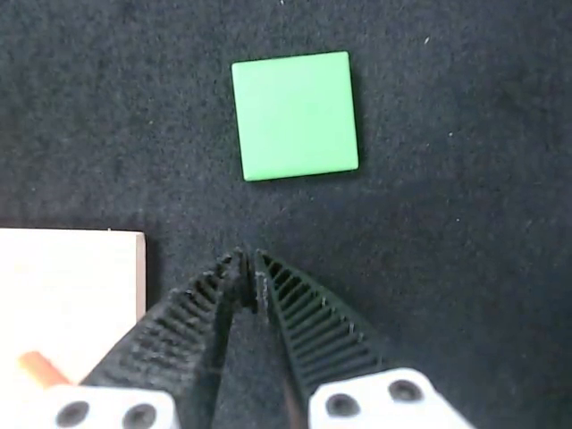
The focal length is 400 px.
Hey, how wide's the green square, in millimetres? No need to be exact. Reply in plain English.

The breadth of the green square is about 36mm.

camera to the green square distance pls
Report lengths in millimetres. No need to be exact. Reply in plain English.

The green square lies at roughly 125mm from the camera.

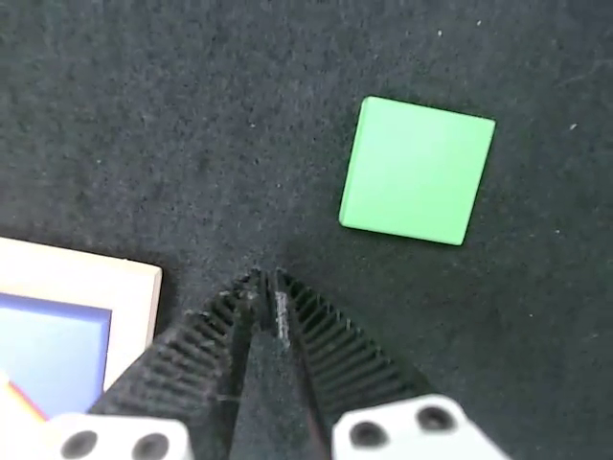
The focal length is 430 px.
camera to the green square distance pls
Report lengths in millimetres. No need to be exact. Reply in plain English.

The green square lies at roughly 120mm from the camera.

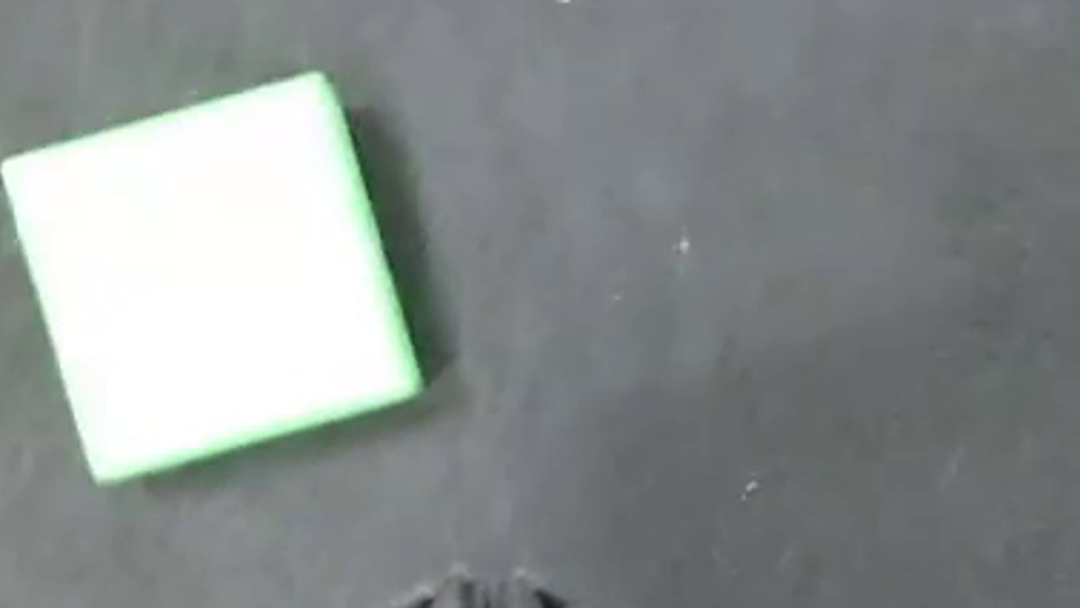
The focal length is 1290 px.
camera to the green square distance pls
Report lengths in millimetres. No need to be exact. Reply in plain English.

The green square lies at roughly 137mm from the camera.

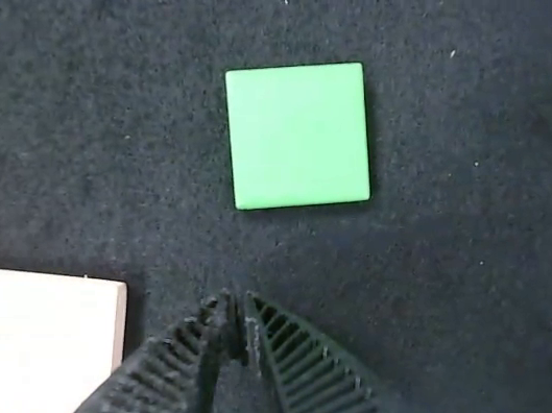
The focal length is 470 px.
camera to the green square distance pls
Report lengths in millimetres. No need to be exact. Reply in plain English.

The green square lies at roughly 125mm from the camera.

